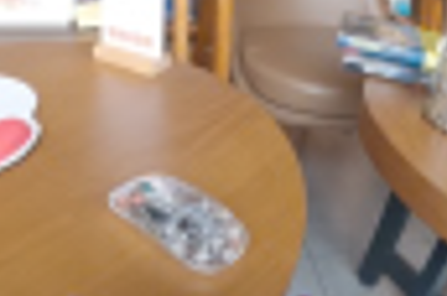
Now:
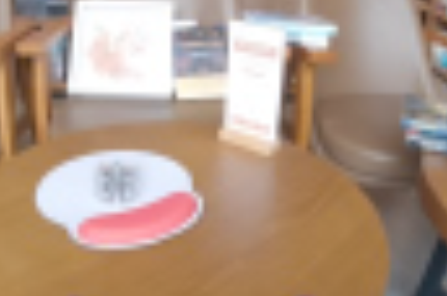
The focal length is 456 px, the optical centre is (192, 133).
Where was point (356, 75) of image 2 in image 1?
[292, 4]
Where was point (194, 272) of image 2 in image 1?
out of view
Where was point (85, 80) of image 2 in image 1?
out of view
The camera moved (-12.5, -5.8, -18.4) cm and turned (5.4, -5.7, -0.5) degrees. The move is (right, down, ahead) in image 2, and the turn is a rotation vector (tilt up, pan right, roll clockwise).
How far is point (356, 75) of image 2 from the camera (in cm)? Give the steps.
Match in image 1: (292, 4)
Lens distortion: too large to triangulate
Estimated depth ≈ 139.1 cm
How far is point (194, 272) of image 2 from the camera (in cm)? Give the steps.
Match in image 1: out of view, so can't triangulate
Estimated depth ≈ 52.3 cm
